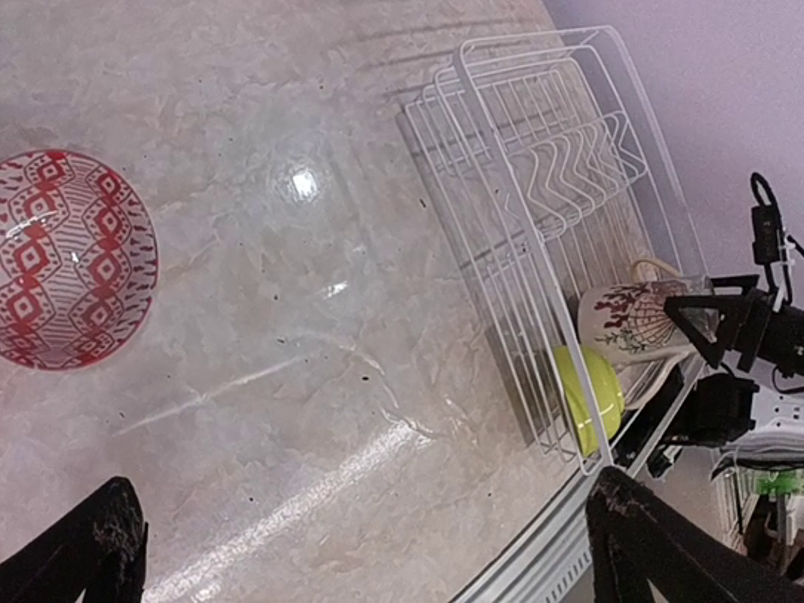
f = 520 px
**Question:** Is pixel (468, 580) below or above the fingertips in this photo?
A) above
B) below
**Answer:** B)

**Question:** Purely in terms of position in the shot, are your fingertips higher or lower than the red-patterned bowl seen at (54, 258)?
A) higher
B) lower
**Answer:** B)

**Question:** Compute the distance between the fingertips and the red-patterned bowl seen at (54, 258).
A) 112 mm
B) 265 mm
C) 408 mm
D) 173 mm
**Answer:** B)

